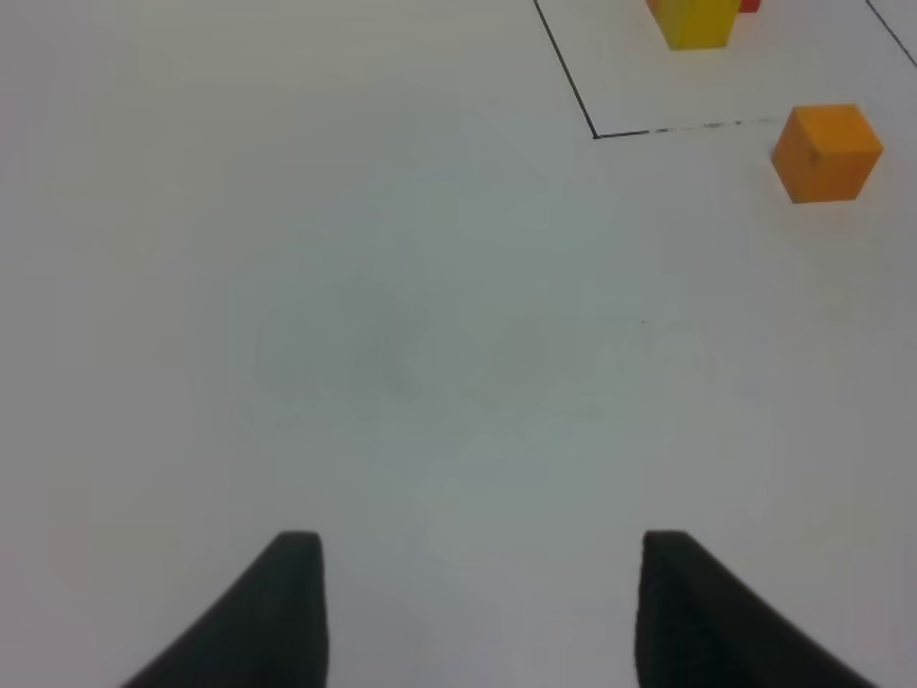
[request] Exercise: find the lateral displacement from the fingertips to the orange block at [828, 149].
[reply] Approximately 0.203 metres right.
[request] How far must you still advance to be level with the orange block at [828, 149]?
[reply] Approx. 0.396 metres.
